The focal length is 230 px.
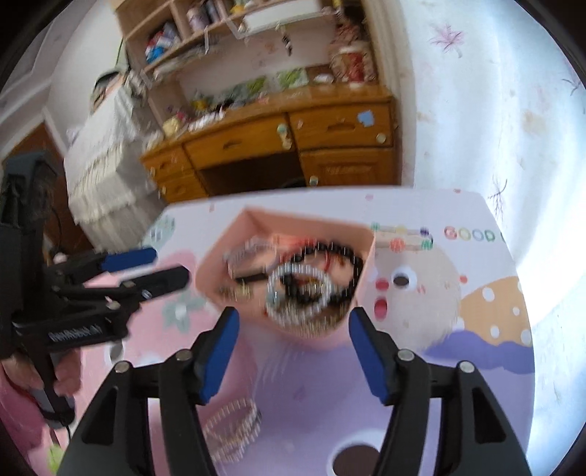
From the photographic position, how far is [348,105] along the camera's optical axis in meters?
0.564

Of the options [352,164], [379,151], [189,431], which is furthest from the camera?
[352,164]

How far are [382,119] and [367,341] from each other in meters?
0.705

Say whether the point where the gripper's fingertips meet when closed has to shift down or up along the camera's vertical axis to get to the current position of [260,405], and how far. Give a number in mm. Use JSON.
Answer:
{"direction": "down", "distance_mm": 106}

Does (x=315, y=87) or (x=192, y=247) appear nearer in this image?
(x=192, y=247)

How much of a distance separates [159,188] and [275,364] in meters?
1.201

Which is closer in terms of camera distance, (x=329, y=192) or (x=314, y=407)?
(x=314, y=407)

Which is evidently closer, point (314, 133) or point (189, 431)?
point (189, 431)

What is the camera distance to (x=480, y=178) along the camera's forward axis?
0.262 m

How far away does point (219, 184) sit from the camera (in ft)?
3.459

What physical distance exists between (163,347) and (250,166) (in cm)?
117.3

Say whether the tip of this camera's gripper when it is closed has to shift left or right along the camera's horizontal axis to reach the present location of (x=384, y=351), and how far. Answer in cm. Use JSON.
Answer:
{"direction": "right", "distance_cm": 3.5}

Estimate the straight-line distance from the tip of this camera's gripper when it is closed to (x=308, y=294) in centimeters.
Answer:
8.5

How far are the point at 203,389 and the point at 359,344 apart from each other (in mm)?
71

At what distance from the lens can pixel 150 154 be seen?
865 millimetres

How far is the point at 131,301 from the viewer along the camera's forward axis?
0.104 metres

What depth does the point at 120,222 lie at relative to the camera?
120.3cm

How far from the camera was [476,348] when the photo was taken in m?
0.146

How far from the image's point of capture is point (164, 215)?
46.5 cm

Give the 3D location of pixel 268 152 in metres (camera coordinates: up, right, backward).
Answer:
(0.371, -0.096, -0.769)

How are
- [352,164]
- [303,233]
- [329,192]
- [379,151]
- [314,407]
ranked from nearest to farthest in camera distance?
[314,407] → [303,233] → [329,192] → [379,151] → [352,164]

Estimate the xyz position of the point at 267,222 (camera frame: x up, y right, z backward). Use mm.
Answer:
(40, -35, -293)

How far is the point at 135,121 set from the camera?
85.9 centimetres

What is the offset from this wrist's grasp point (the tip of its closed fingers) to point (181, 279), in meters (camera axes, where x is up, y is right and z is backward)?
(0.017, -0.081, -0.015)

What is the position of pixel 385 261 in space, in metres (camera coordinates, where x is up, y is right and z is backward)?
(-0.010, 0.104, -0.242)

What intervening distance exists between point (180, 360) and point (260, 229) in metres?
0.252

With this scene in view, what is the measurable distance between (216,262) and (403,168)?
57.3 cm
